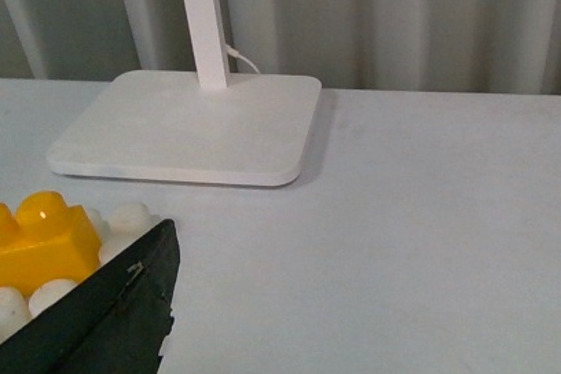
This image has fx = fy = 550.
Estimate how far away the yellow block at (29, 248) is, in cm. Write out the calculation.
Real size ≈ 4.7 cm
Edges: (21, 204), (37, 286)
Size in pixels = √((37 − 21)² + (286 − 204)²) = 84 px
Distance = focal length × real size / size in pixels = 550 × 4.7 / 84 = 30.8 cm
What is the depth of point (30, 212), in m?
0.293
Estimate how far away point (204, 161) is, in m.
0.430
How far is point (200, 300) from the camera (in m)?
0.331
